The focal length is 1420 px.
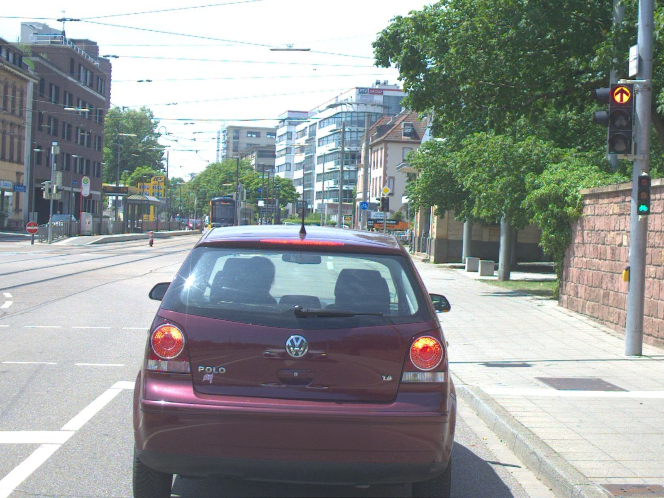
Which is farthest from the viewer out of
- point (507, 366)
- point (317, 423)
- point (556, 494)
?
point (507, 366)

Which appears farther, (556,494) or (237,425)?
(556,494)

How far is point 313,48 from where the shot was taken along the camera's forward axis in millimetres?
59857

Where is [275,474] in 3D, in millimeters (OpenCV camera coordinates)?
(-263, 1048, 6666)

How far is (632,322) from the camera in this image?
20.2 meters

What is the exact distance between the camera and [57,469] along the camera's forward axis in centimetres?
823

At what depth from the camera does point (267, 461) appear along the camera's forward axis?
6672 mm

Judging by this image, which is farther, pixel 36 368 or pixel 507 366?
pixel 507 366

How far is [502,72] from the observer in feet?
90.2

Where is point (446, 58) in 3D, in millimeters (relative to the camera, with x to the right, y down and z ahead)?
(2226, -3688, 27662)

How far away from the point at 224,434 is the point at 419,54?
76.7 feet

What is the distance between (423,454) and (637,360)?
990 centimetres

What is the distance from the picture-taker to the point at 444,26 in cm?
2774

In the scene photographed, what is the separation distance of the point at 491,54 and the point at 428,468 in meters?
23.0

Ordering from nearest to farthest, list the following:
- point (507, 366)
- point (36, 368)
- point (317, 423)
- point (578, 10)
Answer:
point (317, 423) < point (36, 368) < point (507, 366) < point (578, 10)

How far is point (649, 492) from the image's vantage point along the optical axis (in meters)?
7.61

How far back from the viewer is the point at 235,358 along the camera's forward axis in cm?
675

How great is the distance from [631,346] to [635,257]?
7.81ft

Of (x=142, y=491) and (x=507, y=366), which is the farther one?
(x=507, y=366)

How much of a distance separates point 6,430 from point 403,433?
12.9 feet

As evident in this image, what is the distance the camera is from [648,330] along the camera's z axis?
16.4 meters

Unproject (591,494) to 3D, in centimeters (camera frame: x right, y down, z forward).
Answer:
(139, 130, 760)

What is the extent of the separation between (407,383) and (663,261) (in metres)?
12.4
